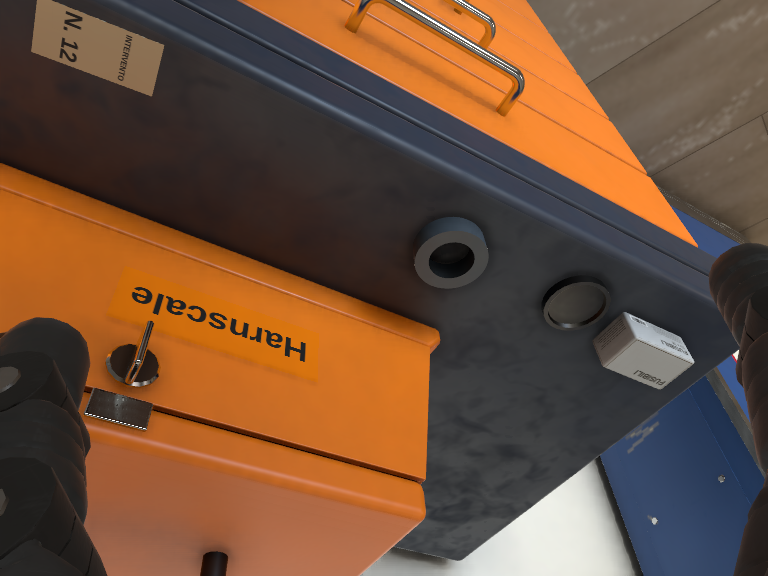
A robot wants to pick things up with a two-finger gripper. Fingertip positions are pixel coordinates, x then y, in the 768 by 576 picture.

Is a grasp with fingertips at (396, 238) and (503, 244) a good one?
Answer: Yes

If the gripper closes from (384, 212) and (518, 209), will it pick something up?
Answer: No

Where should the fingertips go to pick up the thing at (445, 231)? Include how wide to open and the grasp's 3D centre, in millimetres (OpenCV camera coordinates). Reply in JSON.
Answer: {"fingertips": [[399, 248], [498, 236]], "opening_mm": 65, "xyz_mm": [43, -30, 416]}

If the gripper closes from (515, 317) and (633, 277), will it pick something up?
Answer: Yes

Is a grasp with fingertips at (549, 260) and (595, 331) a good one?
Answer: No

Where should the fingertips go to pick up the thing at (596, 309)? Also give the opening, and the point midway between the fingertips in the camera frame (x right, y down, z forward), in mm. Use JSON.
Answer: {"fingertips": [[528, 317], [622, 282]], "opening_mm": 70, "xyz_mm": [138, 9, 460]}

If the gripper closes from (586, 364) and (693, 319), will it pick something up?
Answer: Yes

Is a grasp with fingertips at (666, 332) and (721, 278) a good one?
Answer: No

